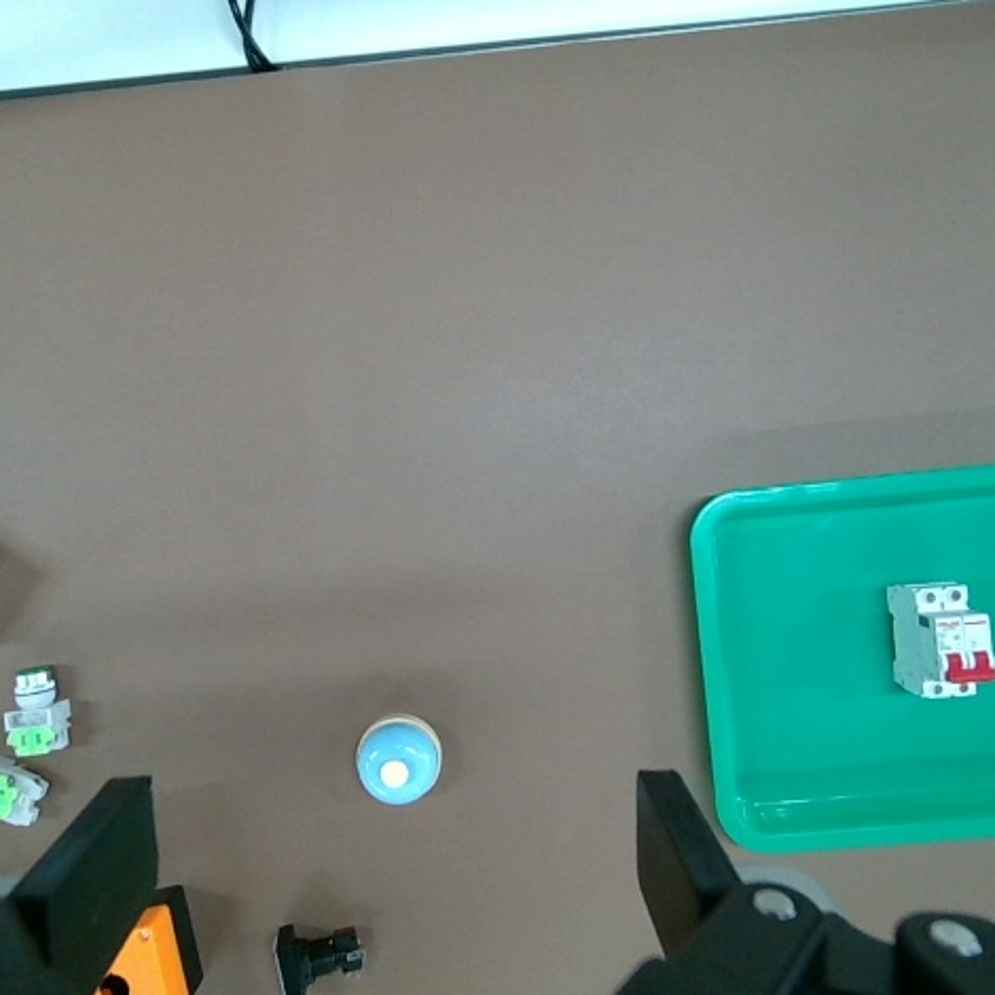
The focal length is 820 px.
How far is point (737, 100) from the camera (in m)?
0.612
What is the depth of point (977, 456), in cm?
60.5
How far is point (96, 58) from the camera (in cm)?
63.4
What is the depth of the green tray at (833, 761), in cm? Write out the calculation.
True size ≈ 26.5 cm
Edges: (904, 475), (932, 840)
Size in pixels = √((932 − 904)² + (840 − 475)²) = 366 px
Depth = focal length × true size / size in pixels = 820 × 26.5 / 366 = 59.4 cm
